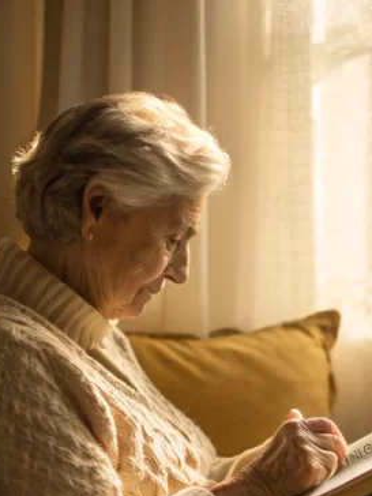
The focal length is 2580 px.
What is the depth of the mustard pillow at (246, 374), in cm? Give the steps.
Endpoints: (129, 341), (340, 317)
Real span ≈ 24.9 cm
Span in pixels = √((340 − 129)² + (341 − 317)²) = 212 px
Depth = focal length × real span / span in pixels = 2580 × 24.9 / 212 = 303.0 cm
